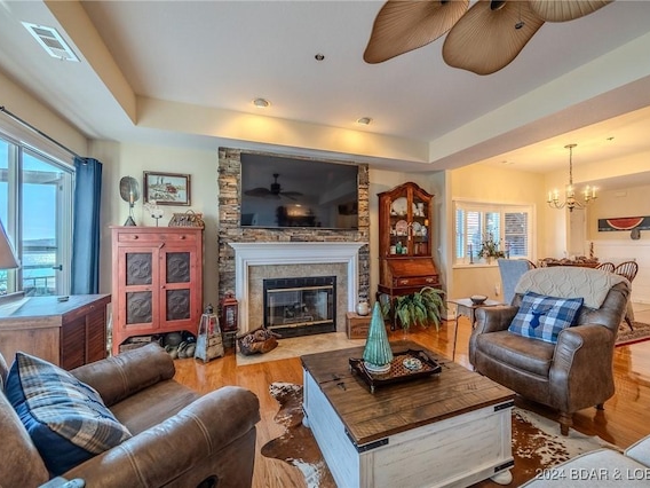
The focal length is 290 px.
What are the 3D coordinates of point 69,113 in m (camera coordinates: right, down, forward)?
(-2.29, -1.17, 2.68)

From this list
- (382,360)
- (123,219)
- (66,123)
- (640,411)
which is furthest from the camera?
(123,219)

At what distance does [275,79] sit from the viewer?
2545 mm

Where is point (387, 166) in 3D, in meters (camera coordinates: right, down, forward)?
(0.93, -1.14, 4.26)

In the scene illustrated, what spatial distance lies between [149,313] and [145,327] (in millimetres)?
139

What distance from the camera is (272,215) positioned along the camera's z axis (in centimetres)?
365

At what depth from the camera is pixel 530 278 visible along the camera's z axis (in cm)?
257

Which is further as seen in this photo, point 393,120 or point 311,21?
point 393,120

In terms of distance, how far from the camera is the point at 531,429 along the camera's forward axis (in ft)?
6.00

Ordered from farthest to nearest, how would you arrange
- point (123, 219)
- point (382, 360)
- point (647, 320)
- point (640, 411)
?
point (647, 320), point (123, 219), point (640, 411), point (382, 360)

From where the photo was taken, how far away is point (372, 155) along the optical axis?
12.3 ft

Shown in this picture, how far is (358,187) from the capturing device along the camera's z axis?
160 inches

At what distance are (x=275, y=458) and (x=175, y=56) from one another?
9.34ft

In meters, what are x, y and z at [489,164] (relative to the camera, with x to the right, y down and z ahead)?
(2.99, -1.45, 5.21)

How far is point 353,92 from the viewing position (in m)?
2.74

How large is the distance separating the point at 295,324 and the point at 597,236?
6.84 meters

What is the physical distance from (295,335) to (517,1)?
3.65m

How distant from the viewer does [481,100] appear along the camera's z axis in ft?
9.31

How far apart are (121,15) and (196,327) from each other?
2706 millimetres

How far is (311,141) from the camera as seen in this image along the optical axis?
11.3 ft

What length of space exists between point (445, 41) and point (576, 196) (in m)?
6.59

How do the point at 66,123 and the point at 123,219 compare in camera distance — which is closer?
the point at 66,123

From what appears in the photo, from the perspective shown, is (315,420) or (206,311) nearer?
(315,420)
